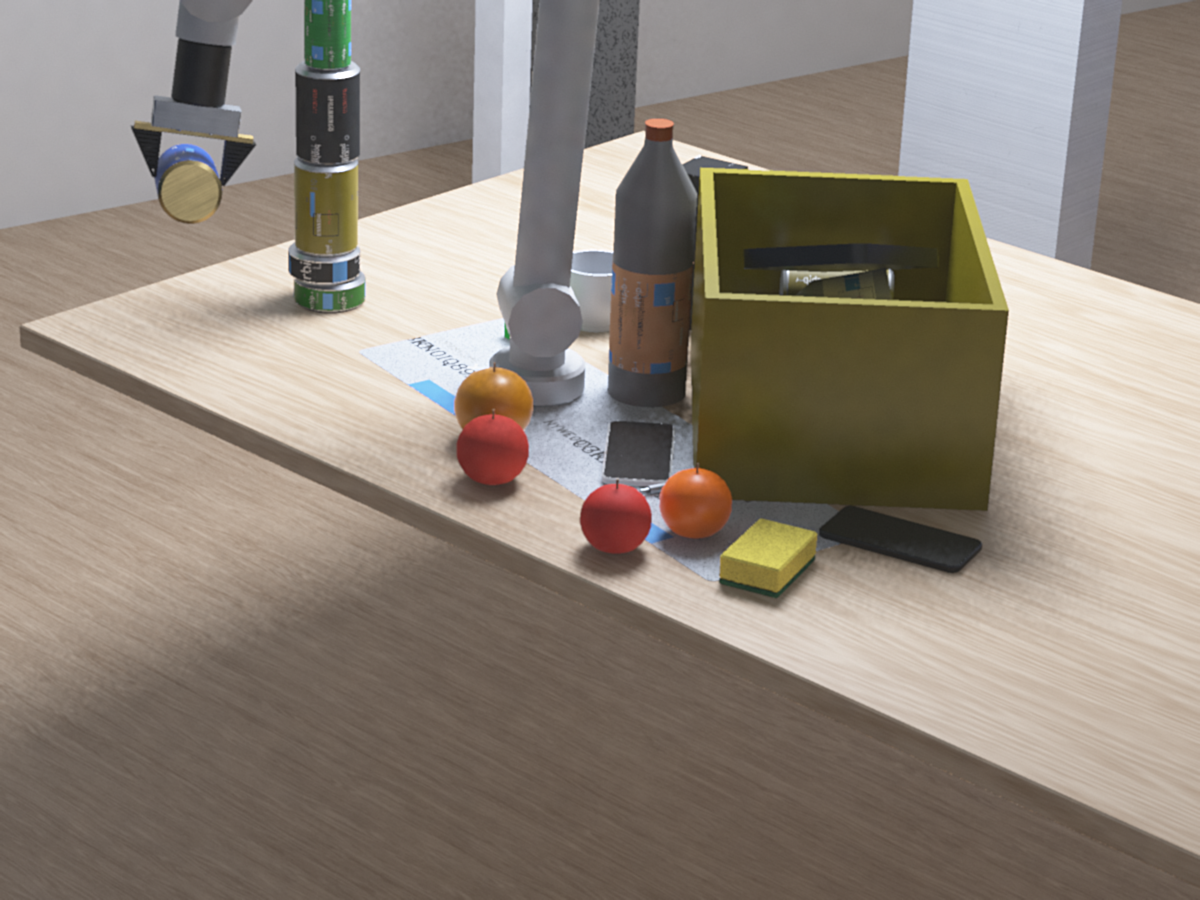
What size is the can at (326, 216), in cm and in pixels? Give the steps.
Actual span ≈ 10.8 cm
Edges: (326, 166), (326, 256)
Span in pixels = 256 - 166 = 90 px
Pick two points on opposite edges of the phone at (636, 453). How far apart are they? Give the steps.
Actual span ≈ 7.0 cm
Edges: (605, 451), (672, 456)
Span in pixels = √((672 - 605)² + (456 - 451)²) = 67 px
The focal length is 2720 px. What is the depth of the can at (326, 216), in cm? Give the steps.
Depth = focal length × actual span / span in pixels = 2720 × 10.8 / 90 = 326.4 cm
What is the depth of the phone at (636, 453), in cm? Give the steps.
Depth = focal length × actual span / span in pixels = 2720 × 7.0 / 67 = 284.2 cm
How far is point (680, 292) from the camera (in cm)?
294.3
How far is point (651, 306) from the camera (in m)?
2.937
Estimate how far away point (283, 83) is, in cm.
540.6
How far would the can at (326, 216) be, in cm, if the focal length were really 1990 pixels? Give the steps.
Depth = focal length × actual span / span in pixels = 1990 × 10.8 / 90 = 238.8 cm
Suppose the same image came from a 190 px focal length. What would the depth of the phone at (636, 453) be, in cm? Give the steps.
Depth = focal length × actual span / span in pixels = 190 × 7.0 / 67 = 19.9 cm
